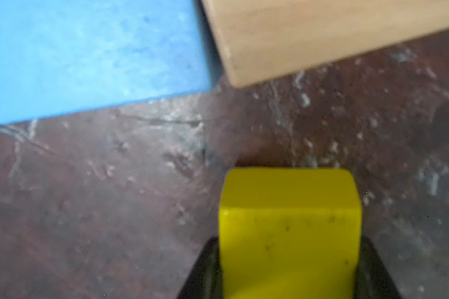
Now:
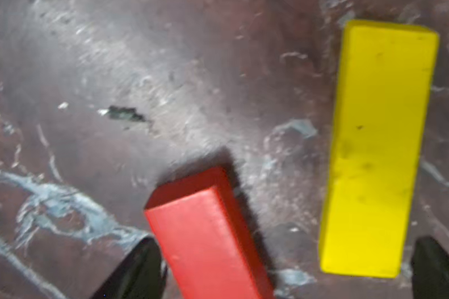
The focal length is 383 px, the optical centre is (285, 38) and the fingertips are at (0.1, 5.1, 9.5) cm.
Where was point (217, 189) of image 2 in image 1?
out of view
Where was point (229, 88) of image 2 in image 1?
[180, 285]
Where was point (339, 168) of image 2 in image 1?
out of view
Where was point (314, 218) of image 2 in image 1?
out of view
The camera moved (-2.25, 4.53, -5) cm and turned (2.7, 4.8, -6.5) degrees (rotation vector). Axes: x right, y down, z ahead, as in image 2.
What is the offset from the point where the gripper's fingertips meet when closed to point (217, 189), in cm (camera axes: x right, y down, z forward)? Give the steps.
Match in image 1: out of view, so can't triangulate
Depth by eye ≈ 14.2 cm
Right of the camera ≈ -2.5 cm
Down from the camera ≈ 5.2 cm
Offset = (right, down, depth) - fingertips = (-2.5, 5.2, 14.2) - (0.1, 5.1, 9.5) = (-2.6, 0.1, 4.7) cm
Between the fingers? no
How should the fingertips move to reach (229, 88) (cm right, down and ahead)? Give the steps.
Match in image 1: (180, 285)
Lens distortion: small
Corrected for the turn = (180, 285) rotated by (-2.7, -4.8, 6.5) degrees = (110, 303)
Disparity in y = 303 - 88 = 215 px
Pixels from centre = 303 - 38 = 265 px
Depth = (focal length · move down - pixels from centre · move ahead) / disparity = (383 · 4.53 - 265 · (-5)) / 215 = (1734.99 - (-1325)) / 215 = 3059.99 / 215 = 14.2 cm
Right of the camera ≈ -2.1 cm
Down from the camera ≈ 1.7 cm
Offset = (right, down, depth) - fingertips = (-2.1, 1.7, 14.2) - (0.1, 5.1, 9.5) = (-2.2, -3.4, 4.7) cm
Between the fingers? no
